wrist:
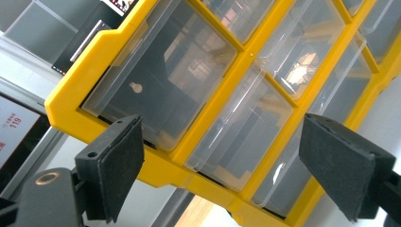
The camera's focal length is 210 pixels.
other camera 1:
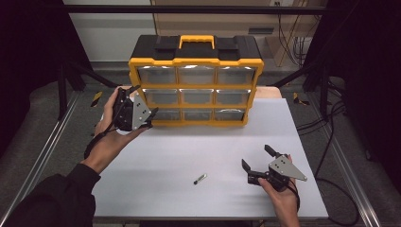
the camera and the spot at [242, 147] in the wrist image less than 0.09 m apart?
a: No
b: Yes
a: No
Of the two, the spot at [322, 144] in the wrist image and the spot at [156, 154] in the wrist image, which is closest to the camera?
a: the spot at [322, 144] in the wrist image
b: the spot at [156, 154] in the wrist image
a: the spot at [322, 144] in the wrist image
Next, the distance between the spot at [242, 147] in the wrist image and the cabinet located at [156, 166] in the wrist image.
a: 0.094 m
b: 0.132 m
a: 0.094 m
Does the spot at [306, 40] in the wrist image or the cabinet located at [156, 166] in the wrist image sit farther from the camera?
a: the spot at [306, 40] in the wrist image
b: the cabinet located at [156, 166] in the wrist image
a: the spot at [306, 40] in the wrist image
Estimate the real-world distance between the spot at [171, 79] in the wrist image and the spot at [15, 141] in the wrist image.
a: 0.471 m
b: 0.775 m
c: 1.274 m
c: 1.274 m
